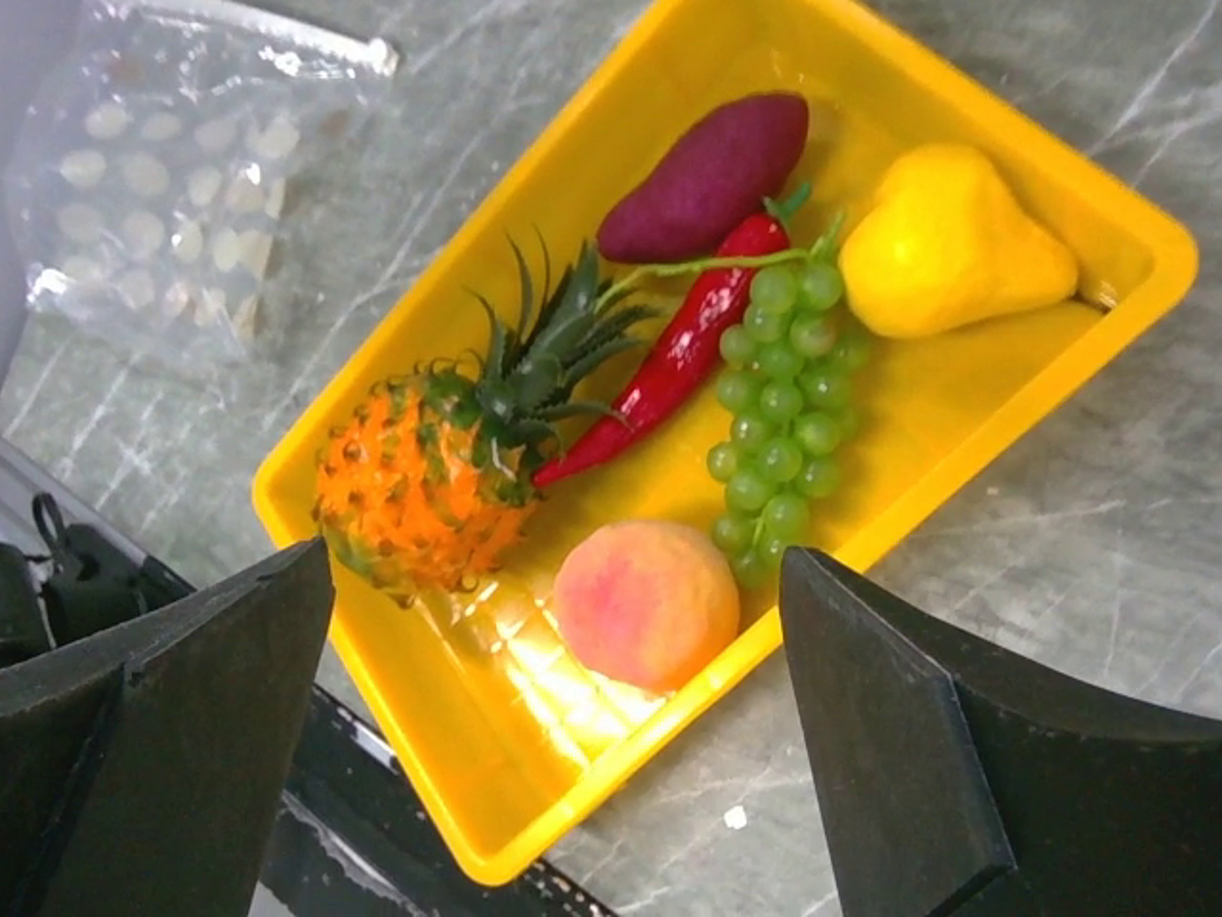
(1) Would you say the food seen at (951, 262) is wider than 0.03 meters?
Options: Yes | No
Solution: Yes
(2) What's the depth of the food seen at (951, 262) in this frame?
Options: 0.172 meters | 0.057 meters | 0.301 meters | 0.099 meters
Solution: 0.301 meters
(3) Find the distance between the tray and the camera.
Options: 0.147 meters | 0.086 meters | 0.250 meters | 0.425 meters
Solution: 0.425 meters
